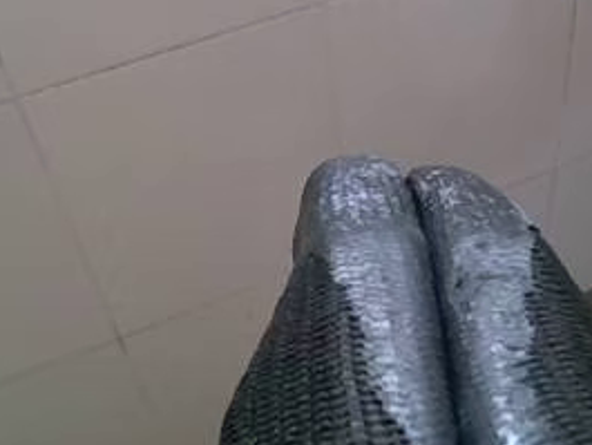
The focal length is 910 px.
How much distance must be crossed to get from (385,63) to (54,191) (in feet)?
0.754

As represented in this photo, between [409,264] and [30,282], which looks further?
[30,282]

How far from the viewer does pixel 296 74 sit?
58.7 centimetres

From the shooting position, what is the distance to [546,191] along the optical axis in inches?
31.03

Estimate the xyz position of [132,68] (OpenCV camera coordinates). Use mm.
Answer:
(-96, -91, 536)

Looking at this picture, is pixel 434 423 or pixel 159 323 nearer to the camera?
pixel 434 423

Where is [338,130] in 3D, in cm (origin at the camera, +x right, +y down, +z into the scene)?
(3.0, -6.5, 63.8)

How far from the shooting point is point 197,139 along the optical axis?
23.42 inches

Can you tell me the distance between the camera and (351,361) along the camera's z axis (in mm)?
63

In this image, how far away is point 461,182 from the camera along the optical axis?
83mm

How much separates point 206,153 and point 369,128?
0.121 meters

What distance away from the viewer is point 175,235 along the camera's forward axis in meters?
0.650

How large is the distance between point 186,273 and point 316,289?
62.0 cm

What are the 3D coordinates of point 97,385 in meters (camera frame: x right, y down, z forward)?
(-0.152, 0.124, 0.737)

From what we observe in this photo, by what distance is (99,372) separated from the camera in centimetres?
72.6

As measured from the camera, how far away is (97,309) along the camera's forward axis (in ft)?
2.213

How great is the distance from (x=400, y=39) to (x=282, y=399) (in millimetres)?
556

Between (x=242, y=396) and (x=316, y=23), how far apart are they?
20.16 inches

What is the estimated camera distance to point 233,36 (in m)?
0.547

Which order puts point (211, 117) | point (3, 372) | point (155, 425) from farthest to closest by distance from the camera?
1. point (155, 425)
2. point (3, 372)
3. point (211, 117)

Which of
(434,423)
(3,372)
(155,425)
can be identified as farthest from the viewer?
(155,425)

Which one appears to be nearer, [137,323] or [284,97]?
[284,97]
